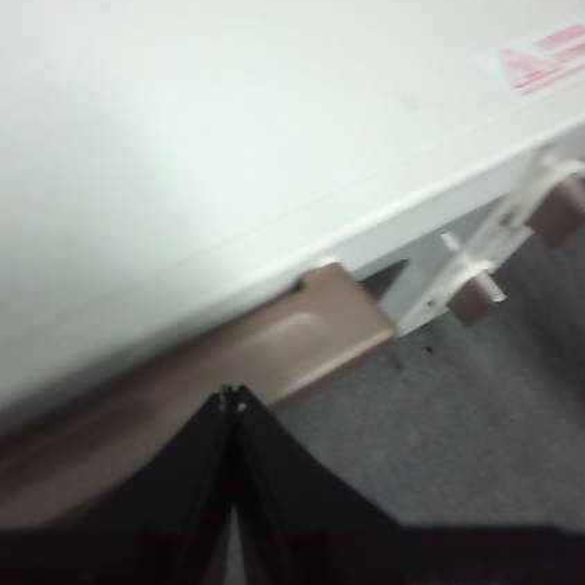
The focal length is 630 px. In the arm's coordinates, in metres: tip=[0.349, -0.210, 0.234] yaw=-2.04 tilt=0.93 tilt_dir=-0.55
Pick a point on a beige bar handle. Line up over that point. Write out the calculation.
Beige bar handle: pixel (193, 391)
Where the gripper would land: (230, 454)
Error right in the image ≈ -0.009 m
Error up in the image ≈ 0.019 m
Image right, in the arm's axes = (cos(yaw), sin(yaw)) = (cos(-2.04), sin(-2.04)) = (-0.452, -0.892)
Image up, in the arm's axes = (-sin(yaw), cos(yaw)) = (0.892, -0.452)
Move = error right × image right + error up × image up = -0.009 × (-0.452, -0.892) + 0.019 × (0.892, -0.452) = (0.021, -0.001) m
Goal = tip + move = (0.349, -0.210) + (0.021, -0.001) = (0.370, -0.211) m
Length of the move = √(0.021² + (-0.001)²) = 0.021 m
Lined up already (within 0.02 m)? 0.021 ≥ 0.02, so no
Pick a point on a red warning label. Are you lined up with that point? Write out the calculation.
Red warning label: pixel (551, 56)
Where the gripper would land: (230, 454)
Error right in the image ≈ 0.105 m
Error up in the image ≈ 0.131 m
Image right, in the arm's axes = (cos(yaw), sin(yaw)) = (cos(-2.04), sin(-2.04)) = (-0.452, -0.892)
Image up, in the arm's axes = (-sin(yaw), cos(yaw)) = (0.892, -0.452)
Move = error right × image right + error up × image up = 0.105 × (-0.452, -0.892) + 0.131 × (0.892, -0.452) = (0.069, -0.153) m
Goal = tip + move = (0.349, -0.210) + (0.069, -0.153) = (0.418, -0.363) m
Length of the move = √(0.069² + (-0.153)²) = 0.168 m
Lined up (within 0.02 m)? 0.168 ≥ 0.02, so no
